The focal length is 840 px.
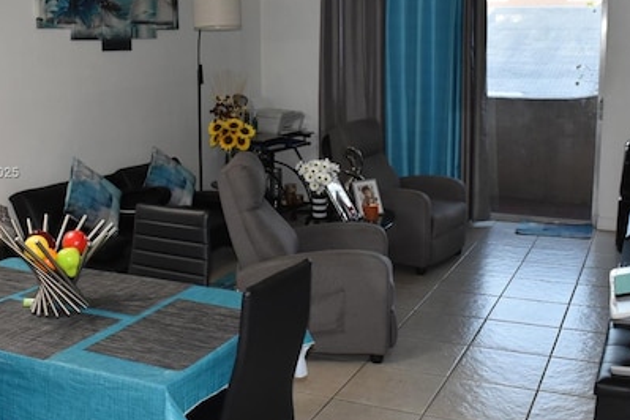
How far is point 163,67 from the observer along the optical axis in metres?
6.32

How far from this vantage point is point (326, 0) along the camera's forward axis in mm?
7367

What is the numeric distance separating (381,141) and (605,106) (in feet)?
6.34

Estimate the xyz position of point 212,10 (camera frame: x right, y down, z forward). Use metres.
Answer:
(-0.76, -1.47, 6.10)

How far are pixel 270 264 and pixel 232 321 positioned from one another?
1246mm

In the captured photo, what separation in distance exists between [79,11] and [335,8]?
2631 mm

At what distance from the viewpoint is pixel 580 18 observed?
680cm

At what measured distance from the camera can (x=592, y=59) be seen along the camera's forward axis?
6862 millimetres

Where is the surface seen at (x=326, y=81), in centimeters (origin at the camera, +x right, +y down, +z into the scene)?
(10, -117, 752)

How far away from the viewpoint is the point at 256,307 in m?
2.38

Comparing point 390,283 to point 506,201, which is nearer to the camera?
point 390,283

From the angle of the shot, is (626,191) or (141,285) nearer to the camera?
(141,285)

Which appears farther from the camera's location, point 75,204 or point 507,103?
point 507,103

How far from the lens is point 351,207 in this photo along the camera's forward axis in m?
5.34

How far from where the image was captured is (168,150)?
6.47 metres

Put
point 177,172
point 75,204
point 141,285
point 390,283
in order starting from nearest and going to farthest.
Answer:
point 141,285 < point 390,283 < point 75,204 < point 177,172

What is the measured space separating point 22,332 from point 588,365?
109 inches

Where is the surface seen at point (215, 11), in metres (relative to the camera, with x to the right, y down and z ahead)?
(-0.73, -1.46, 6.10)

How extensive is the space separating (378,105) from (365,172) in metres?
1.43

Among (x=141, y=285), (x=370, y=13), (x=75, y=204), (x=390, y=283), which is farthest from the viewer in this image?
(x=370, y=13)

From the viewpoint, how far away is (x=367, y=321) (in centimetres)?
414

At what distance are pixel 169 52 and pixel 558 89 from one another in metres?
3.27

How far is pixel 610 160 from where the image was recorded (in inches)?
270
